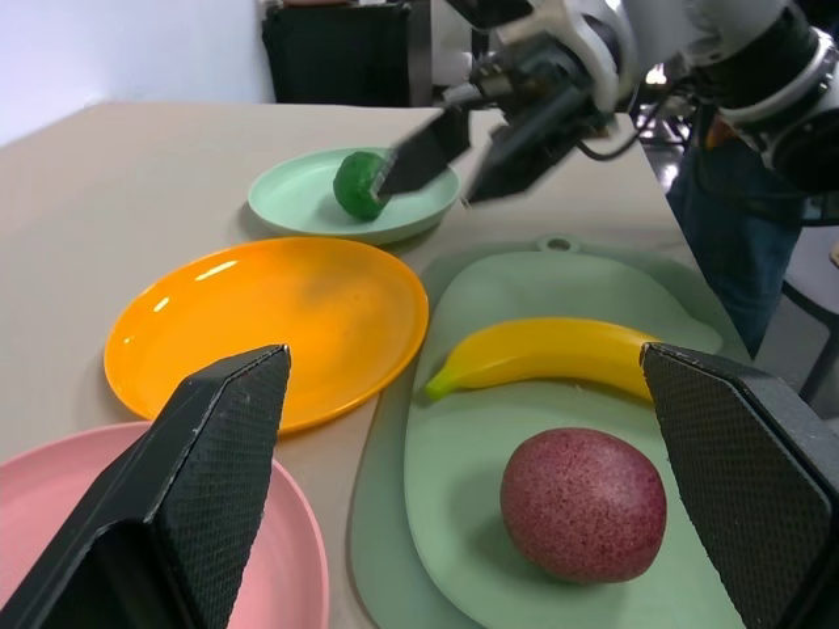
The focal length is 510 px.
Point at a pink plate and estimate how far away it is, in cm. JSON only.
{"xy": [283, 592], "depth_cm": 19.9}
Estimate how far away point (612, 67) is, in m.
0.24
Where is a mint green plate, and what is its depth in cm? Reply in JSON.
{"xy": [292, 199], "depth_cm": 49.5}
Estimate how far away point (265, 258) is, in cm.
39.3
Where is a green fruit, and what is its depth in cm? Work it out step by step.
Pixel: (357, 173)
Endpoints: (355, 152), (364, 220)
Span in the image = √((364 - 355)² + (220 - 152)²) = 69 px
Actual span ≈ 5.8 cm
Depth = focal length × actual span / span in the image = 510 × 5.8 / 69 = 42.9 cm
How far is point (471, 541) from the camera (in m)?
0.21
